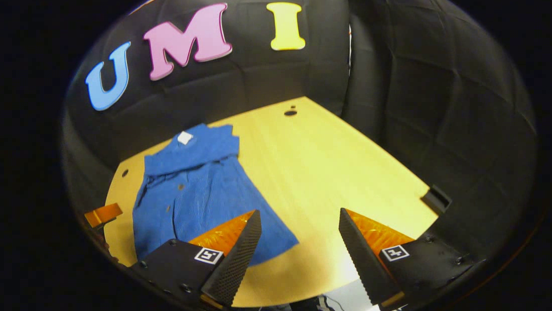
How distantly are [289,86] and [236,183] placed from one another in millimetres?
573

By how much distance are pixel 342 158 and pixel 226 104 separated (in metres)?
0.544

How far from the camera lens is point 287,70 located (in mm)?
620

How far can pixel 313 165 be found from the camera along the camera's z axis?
1.280ft

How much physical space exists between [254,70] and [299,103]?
271 millimetres

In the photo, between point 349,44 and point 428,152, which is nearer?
point 428,152

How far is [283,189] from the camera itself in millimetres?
348

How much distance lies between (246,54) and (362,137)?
0.560m

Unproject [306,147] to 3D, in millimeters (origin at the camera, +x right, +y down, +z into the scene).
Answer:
(86, -24, 446)

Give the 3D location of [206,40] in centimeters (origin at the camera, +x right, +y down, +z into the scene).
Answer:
(-28.2, -47.7, 40.6)

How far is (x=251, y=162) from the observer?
436 millimetres

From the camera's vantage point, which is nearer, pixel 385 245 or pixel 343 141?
pixel 385 245

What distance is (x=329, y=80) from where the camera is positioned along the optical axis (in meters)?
0.725

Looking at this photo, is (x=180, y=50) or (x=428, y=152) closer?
(x=180, y=50)

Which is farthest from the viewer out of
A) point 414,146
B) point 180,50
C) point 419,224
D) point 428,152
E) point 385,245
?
point 414,146

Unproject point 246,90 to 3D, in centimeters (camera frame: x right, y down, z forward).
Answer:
(-13.4, -31.7, 63.6)

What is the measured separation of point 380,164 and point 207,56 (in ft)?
2.329

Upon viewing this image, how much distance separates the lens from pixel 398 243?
65 mm

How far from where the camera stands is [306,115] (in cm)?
60.4

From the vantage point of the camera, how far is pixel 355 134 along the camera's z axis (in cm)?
45.5

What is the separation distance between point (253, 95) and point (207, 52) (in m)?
0.314

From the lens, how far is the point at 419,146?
1.765ft

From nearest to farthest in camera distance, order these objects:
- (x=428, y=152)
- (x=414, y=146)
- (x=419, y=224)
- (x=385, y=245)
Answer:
1. (x=385, y=245)
2. (x=419, y=224)
3. (x=428, y=152)
4. (x=414, y=146)
